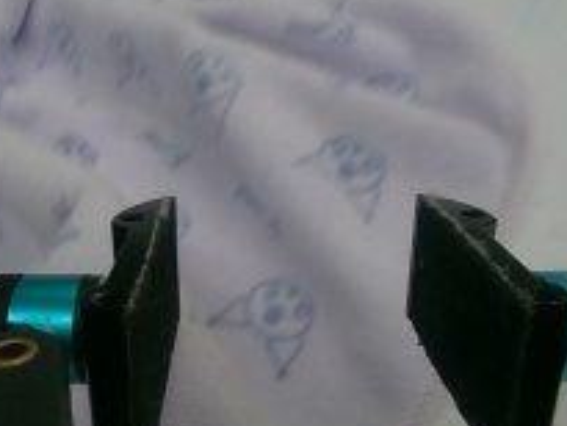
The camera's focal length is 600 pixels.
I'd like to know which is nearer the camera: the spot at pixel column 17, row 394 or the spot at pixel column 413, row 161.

Going with the spot at pixel column 17, row 394.

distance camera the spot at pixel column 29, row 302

The depth is 7.6 centimetres.

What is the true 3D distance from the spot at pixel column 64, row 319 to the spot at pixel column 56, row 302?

0.3 centimetres

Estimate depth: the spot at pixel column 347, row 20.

Roughly 22.7 centimetres.

